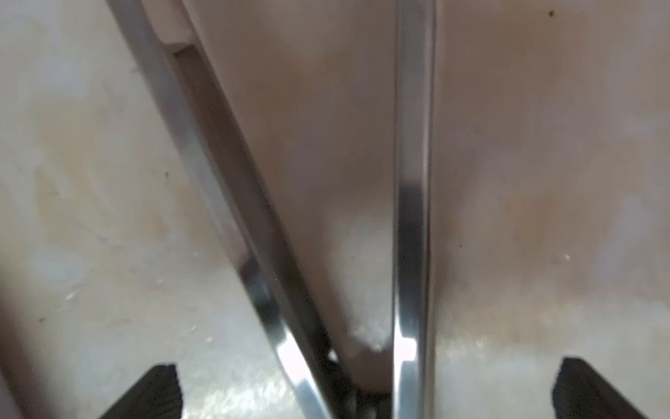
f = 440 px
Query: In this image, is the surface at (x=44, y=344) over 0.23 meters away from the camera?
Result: No.
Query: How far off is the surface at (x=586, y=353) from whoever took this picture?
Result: Somewhere near 12 centimeters.
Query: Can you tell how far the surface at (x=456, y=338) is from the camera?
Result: That's 12 centimeters.
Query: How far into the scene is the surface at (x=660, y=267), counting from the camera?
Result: It's about 11 centimeters away.
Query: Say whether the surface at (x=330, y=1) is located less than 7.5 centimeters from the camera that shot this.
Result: No.
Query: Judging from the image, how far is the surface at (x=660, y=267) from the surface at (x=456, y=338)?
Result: Estimated: 5 centimeters.
